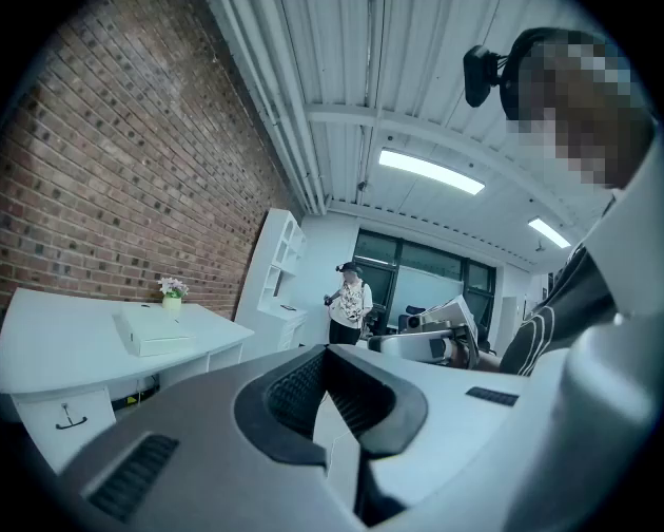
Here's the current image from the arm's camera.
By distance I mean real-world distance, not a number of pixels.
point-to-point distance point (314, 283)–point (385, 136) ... 2.39 m
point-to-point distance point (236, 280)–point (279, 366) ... 1.82 m
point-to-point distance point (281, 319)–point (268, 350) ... 0.38 m
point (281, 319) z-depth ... 1.51 m
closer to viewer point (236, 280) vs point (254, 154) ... point (254, 154)
